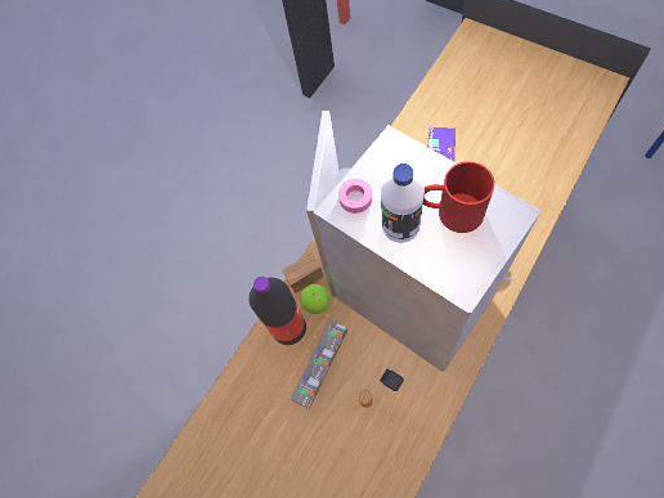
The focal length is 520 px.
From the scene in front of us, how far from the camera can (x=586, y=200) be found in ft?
6.97

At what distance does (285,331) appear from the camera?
1183 millimetres

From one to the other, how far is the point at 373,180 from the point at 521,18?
3.247 ft

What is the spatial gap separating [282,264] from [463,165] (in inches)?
54.92

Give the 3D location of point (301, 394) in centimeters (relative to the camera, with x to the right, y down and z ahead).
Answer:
(-6.9, 33.5, 119.7)

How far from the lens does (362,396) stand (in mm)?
1161

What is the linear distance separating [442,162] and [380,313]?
388mm

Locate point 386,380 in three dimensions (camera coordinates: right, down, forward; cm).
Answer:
(12.9, 31.0, 122.0)

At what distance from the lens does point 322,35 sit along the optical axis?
7.596ft

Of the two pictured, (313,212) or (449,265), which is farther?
(313,212)

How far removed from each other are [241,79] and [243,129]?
11.90 inches

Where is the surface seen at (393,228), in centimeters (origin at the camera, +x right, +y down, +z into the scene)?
(9.8, -3.3, 83.5)

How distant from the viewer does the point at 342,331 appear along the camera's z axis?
1.25 metres

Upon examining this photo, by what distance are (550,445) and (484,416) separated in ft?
0.77

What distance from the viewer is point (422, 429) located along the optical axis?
117.3 cm

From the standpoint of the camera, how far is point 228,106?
251.5 centimetres

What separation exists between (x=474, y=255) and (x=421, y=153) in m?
0.22

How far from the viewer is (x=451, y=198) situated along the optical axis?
797mm

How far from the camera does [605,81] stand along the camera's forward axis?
1.53 meters
